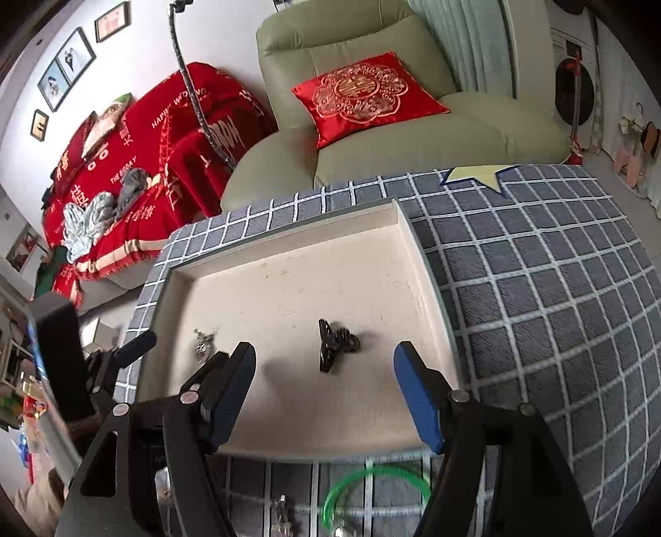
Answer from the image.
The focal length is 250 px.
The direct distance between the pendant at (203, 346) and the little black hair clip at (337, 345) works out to 6 inches.
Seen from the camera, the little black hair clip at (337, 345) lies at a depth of 7 inches.
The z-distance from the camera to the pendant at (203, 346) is 9 inches.
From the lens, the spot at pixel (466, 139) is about 18 inches away.
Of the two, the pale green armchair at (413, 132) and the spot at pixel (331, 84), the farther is the spot at pixel (331, 84).
